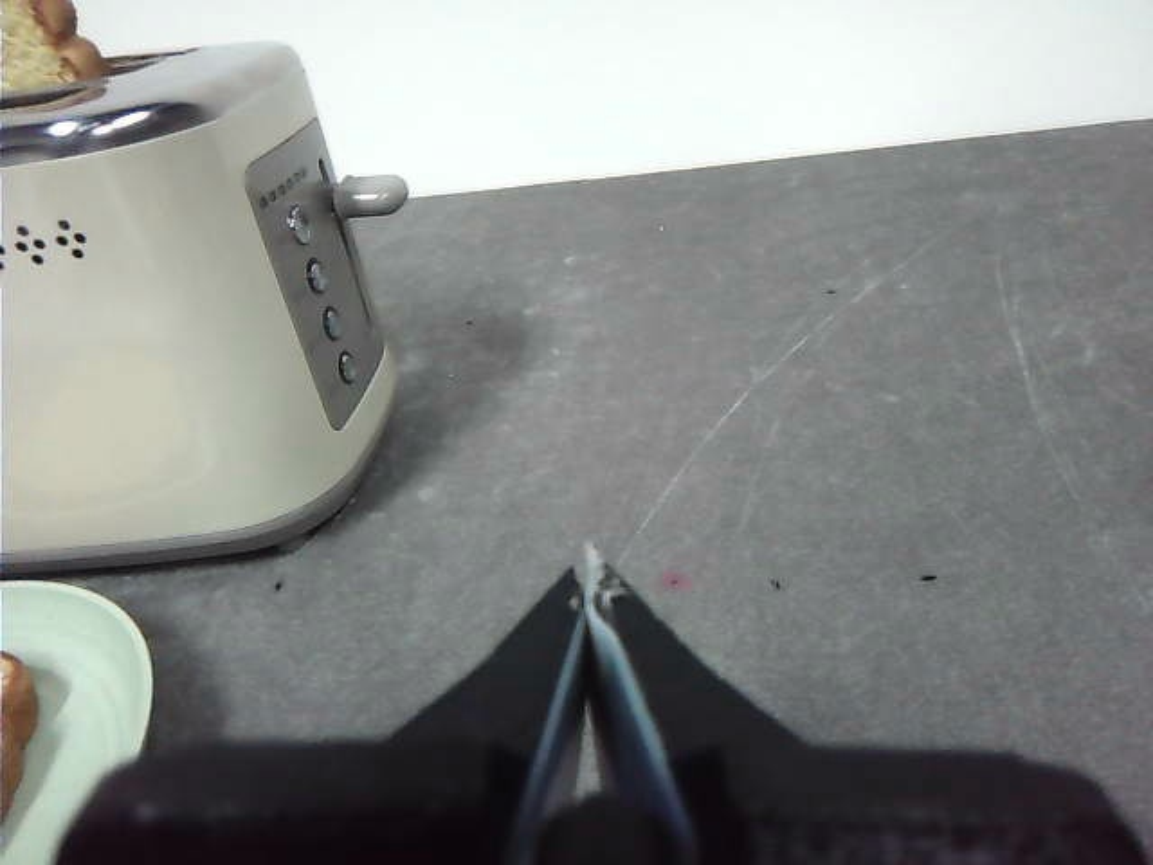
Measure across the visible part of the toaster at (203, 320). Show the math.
Real size ≈ 20.0 cm
Edge pixels: (203, 47), (203, 555)
Size in pixels = 555 − 47 = 508 px
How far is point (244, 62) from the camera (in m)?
0.299
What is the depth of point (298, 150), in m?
0.314
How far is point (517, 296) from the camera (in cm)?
53.6
